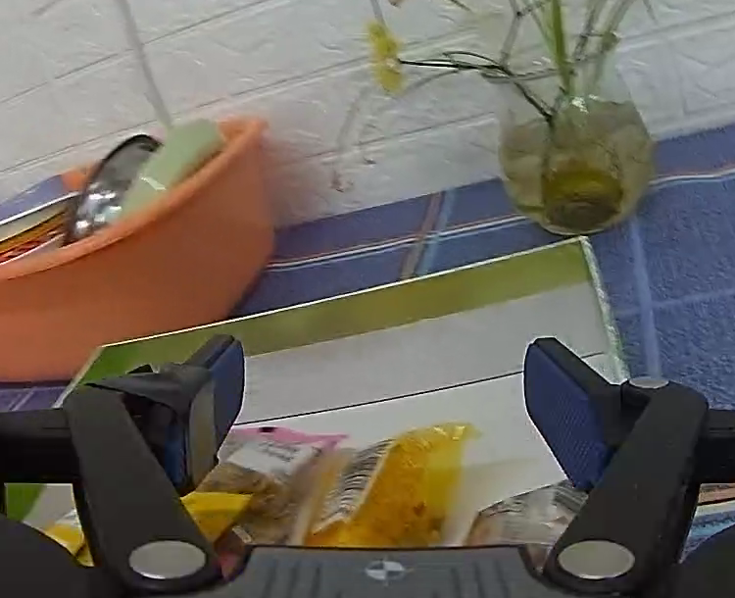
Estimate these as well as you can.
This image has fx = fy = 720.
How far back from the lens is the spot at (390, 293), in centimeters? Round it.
I'd say 37 centimeters.

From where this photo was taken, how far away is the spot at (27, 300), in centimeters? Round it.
Somewhere near 49 centimeters.

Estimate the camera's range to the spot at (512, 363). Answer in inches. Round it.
Approximately 15 inches.

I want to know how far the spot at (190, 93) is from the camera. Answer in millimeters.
Estimated at 673 millimeters.

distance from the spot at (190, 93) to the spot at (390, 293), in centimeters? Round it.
It's about 41 centimeters.

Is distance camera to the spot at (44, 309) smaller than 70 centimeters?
Yes.

